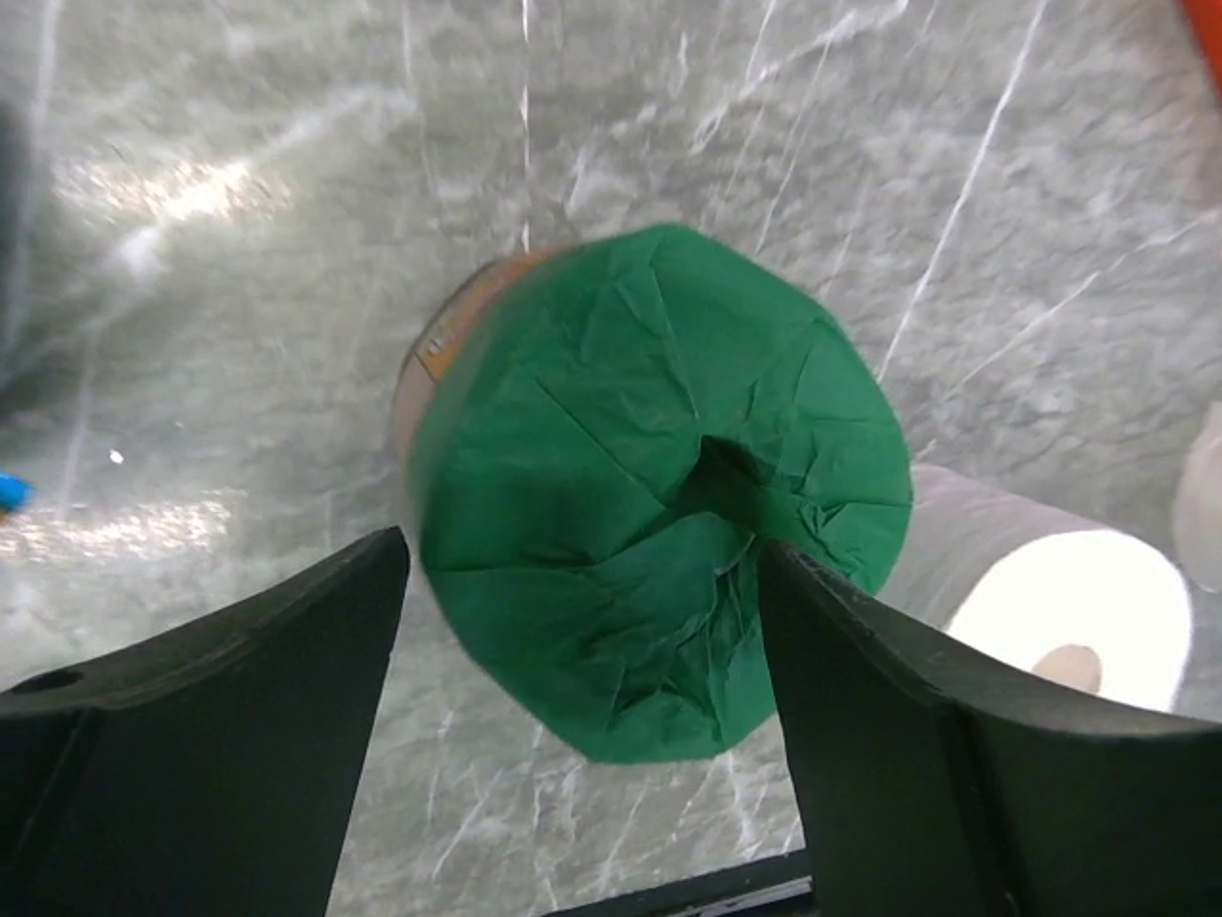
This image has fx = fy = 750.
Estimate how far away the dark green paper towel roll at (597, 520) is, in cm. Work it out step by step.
Physical span ≈ 10.2 cm
Edge pixels: (475, 664), (795, 289)
Apparent span = √((795 − 475)² + (664 − 289)²) = 493 px
Depth = focal length × physical span ÷ apparent span = 750 × 10.2 ÷ 493 = 15.5 cm
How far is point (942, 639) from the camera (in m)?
0.094
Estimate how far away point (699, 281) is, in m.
0.146
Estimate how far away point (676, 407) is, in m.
0.148
